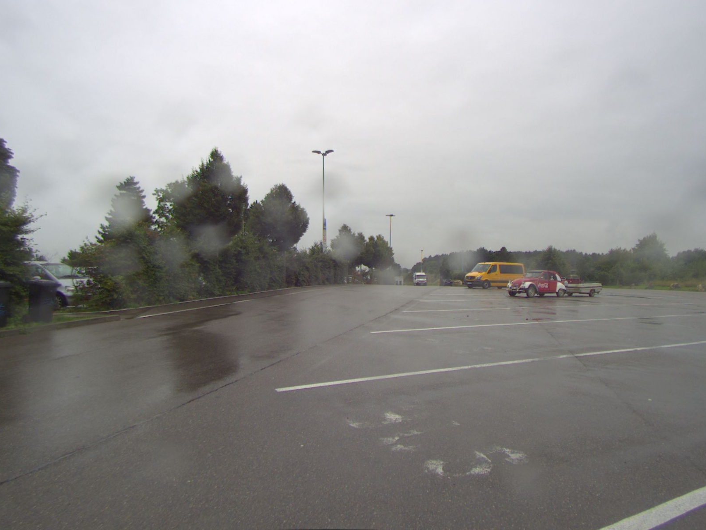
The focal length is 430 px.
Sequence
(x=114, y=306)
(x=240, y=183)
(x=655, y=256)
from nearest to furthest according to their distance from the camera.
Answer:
(x=114, y=306) < (x=240, y=183) < (x=655, y=256)

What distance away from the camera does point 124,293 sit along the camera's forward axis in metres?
13.9

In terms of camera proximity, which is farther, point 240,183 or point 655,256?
point 655,256

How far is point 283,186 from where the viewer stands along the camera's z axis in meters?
27.6

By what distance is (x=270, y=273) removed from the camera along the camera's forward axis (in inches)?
967

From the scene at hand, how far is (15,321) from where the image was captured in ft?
28.5

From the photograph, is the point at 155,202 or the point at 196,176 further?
the point at 155,202

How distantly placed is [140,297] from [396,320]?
8953 millimetres

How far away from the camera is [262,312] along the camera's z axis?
1242 cm

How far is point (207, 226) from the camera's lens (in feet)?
64.1

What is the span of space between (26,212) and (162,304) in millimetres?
6586

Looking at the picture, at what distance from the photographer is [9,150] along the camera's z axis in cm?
1277

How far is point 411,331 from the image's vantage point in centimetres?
985

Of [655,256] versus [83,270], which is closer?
[83,270]

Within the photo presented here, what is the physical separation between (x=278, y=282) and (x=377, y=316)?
548 inches

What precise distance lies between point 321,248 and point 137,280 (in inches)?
852

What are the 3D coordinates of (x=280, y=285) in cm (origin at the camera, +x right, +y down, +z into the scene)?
(-429, 113, 2543)

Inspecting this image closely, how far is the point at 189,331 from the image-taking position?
55.8 ft

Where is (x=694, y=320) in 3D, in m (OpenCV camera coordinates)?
(10.29, 1.63, 13.64)

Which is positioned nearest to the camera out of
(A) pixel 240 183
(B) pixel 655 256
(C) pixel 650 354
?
(C) pixel 650 354

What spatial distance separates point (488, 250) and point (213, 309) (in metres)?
48.2

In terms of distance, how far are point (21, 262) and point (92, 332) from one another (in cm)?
303

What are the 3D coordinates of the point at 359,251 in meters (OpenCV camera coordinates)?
(0.60, -1.33, 46.02)
